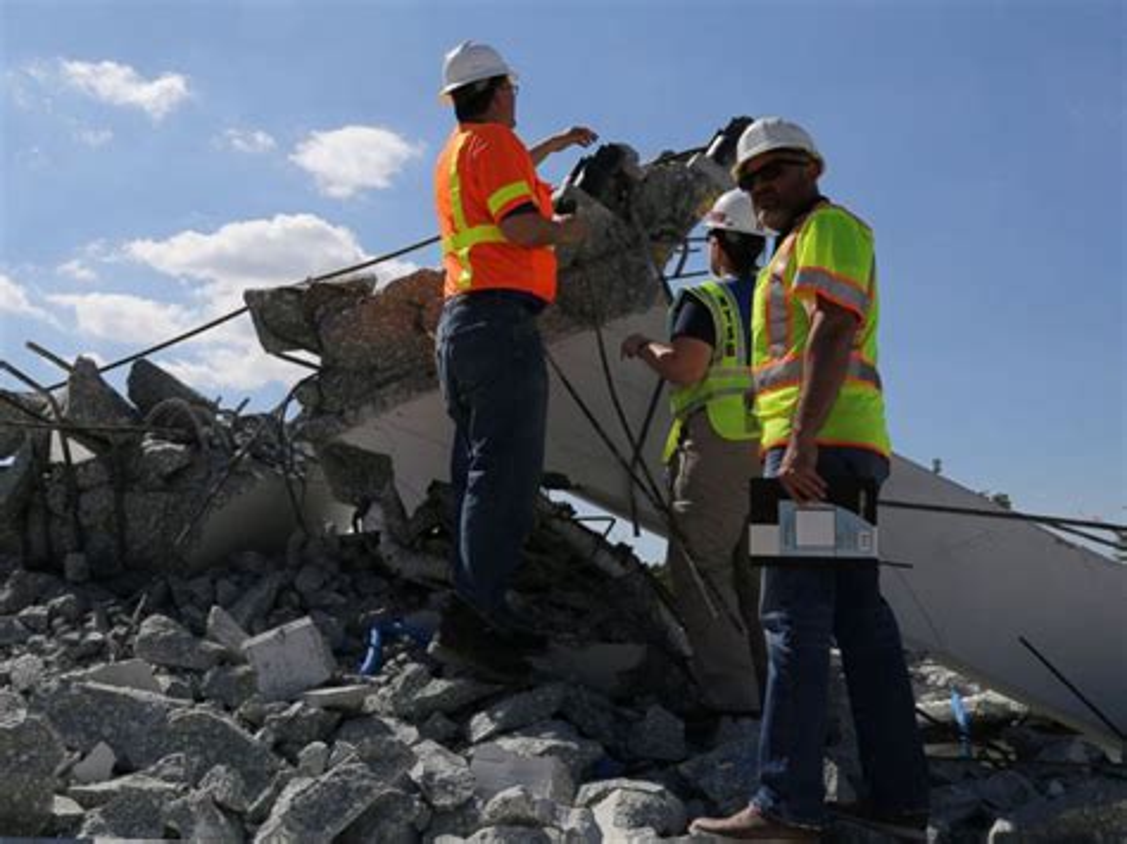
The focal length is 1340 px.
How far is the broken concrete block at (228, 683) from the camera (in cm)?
481.2
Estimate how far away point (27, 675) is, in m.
5.141
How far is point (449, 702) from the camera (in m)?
4.566
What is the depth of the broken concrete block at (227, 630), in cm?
530.1
